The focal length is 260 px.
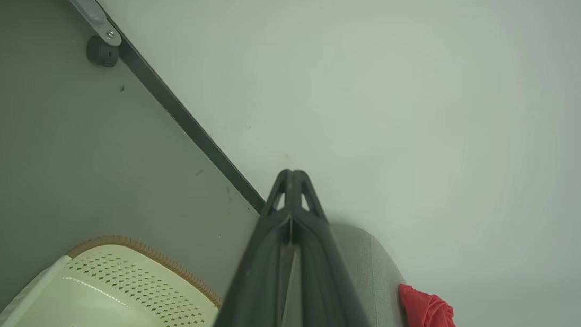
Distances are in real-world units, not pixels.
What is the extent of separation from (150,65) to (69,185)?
333mm

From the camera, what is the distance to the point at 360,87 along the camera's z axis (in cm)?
55.3

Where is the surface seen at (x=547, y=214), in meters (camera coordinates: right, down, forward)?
(0.685, 0.137, 0.646)

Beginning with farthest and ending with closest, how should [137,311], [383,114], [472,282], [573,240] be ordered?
[472,282] > [573,240] > [383,114] > [137,311]

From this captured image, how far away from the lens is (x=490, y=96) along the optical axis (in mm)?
515

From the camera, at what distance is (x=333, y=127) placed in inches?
24.56

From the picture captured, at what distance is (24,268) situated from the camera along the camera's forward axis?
1.134 feet

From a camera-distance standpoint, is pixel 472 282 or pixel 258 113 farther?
pixel 472 282

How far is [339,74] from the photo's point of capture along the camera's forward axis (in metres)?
0.55

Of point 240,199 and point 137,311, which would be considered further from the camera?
point 240,199

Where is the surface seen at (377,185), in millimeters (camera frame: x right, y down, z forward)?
(241, 61, 702)

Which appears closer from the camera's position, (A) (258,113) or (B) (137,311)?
(B) (137,311)

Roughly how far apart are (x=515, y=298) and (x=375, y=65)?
1.00 metres

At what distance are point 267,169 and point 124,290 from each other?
1.436 ft

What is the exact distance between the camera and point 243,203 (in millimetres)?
817

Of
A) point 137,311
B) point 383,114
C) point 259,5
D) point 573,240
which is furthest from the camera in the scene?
point 573,240

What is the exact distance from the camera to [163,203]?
57.8cm

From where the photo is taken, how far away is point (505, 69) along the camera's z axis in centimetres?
48.0

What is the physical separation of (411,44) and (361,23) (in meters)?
0.10

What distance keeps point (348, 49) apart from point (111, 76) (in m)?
0.53

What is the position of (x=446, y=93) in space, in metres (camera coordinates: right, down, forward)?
(0.326, -0.147, 0.528)

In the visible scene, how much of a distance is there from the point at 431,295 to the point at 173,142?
747 mm

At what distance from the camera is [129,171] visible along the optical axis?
1.756ft
